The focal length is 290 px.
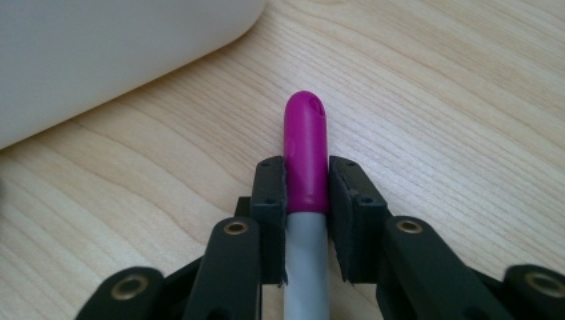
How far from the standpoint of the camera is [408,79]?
0.422ft

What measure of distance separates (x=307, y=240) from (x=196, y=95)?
0.265ft

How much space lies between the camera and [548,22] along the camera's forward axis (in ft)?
0.453

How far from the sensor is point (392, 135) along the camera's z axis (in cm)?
12.1

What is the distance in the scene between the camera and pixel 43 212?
0.365 feet

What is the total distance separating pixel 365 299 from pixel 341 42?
10.9 cm

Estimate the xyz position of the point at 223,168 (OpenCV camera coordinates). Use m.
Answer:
(-0.024, 0.003, 0.117)

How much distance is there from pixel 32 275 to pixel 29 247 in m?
0.010

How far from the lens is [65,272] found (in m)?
0.105

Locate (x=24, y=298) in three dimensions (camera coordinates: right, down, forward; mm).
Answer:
(-91, 49, 102)

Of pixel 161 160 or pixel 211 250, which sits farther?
pixel 161 160

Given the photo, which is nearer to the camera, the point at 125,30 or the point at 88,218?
the point at 125,30

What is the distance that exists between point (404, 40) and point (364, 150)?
0.059 metres

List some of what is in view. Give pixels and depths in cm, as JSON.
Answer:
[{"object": "magenta cap", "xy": [305, 154], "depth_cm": 9.1}, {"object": "bin", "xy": [100, 54], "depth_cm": 9.2}]

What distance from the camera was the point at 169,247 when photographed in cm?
10.7

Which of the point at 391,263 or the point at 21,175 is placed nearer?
the point at 391,263

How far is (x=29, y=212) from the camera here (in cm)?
11.1

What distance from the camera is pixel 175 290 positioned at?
0.201 feet
